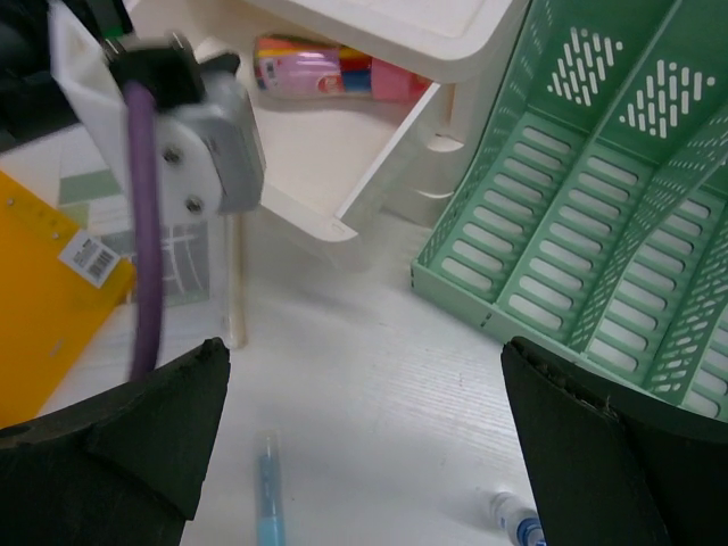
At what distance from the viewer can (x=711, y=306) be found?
0.394m

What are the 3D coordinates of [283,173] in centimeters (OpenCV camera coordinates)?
(-6.7, -8.0, 34.8)

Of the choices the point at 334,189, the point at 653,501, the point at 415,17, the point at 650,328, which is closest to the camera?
the point at 653,501

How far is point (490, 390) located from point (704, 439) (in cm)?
39.1

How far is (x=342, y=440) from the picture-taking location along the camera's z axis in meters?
0.437

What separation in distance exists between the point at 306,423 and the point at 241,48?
0.352 m

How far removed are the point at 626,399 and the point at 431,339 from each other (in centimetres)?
37.0

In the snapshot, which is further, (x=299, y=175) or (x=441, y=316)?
(x=441, y=316)

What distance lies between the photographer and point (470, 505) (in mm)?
410

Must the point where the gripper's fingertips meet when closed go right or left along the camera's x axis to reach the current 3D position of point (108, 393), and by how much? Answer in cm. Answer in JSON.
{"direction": "left", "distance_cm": 5.4}

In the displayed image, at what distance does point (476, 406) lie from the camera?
43.5 centimetres

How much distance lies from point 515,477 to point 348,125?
1.139 ft

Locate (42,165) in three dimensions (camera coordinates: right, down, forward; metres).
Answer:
(-0.417, -0.141, 0.564)

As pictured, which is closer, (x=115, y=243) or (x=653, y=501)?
(x=653, y=501)

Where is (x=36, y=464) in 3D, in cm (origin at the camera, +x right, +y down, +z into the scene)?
(-4.5, 2.6, 6.0)

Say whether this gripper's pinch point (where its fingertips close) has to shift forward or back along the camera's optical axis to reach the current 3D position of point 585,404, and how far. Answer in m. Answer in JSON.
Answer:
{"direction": "back", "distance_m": 0.055}

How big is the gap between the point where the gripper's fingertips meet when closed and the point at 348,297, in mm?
331

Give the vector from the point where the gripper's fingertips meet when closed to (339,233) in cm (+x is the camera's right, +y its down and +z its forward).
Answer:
(-1.6, -4.8, 11.6)

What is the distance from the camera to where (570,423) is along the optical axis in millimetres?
100

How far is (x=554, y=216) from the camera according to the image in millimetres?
479

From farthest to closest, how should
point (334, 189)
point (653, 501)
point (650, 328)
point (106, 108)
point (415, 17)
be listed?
1. point (650, 328)
2. point (334, 189)
3. point (415, 17)
4. point (106, 108)
5. point (653, 501)

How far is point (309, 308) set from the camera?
47.9 centimetres

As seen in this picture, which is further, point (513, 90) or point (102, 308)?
point (102, 308)

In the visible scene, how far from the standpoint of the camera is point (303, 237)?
0.281 metres

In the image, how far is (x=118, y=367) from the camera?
0.478 m

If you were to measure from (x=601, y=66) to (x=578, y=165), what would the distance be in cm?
10.9
